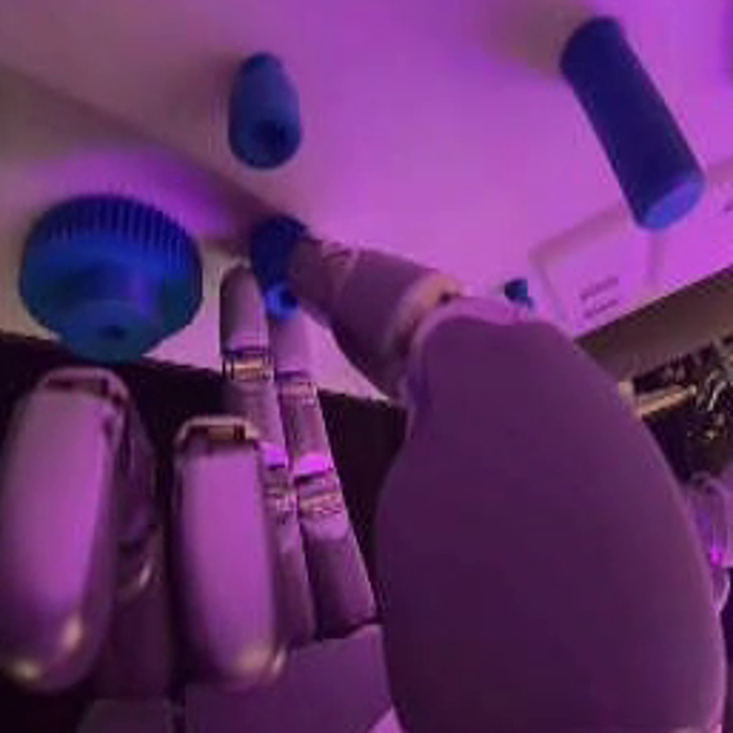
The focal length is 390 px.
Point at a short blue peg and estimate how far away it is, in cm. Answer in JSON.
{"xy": [263, 106], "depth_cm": 5.8}
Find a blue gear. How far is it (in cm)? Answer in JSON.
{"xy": [109, 272], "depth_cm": 9.2}
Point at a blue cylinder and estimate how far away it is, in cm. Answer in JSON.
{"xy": [631, 121], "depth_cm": 5.9}
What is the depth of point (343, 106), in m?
0.08
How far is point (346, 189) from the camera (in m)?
0.11
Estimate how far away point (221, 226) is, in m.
0.11
